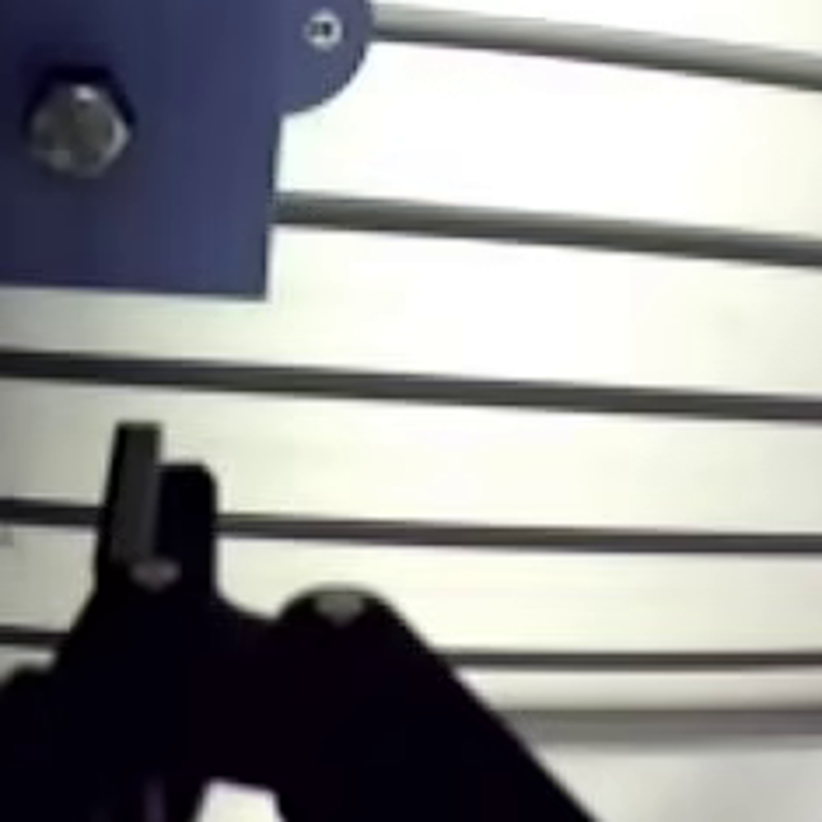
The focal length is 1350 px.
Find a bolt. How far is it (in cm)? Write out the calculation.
Position in the image: (78, 127)
Edges: (26, 129), (131, 129)
Apparent size = 131 − 26 = 105 px
Actual size ≈ 1.9 cm
Depth = focal length × actual size ÷ apparent size = 1350 × 1.9 ÷ 105 = 24.4 cm
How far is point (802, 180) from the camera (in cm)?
32.2
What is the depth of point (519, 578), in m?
0.392
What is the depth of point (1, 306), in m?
0.343
